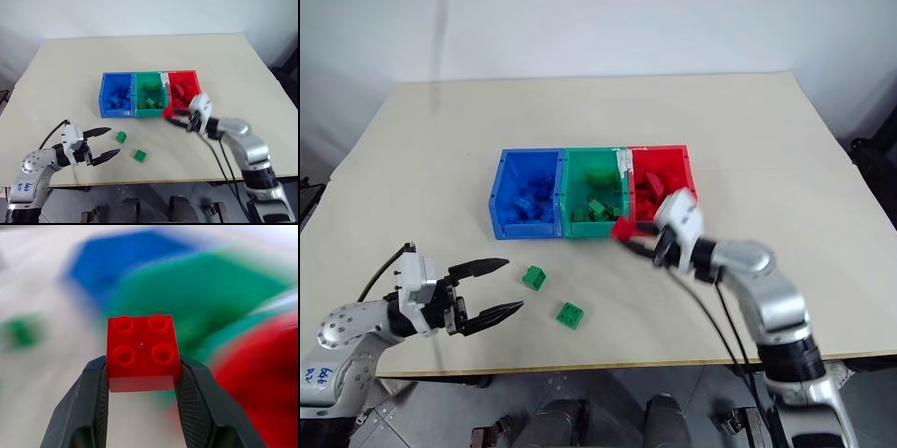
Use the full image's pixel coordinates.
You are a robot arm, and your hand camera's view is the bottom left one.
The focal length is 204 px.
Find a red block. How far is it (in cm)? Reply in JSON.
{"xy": [142, 353], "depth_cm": 8.8}
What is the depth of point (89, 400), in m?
0.063
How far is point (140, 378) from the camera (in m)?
0.084
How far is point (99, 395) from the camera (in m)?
0.065
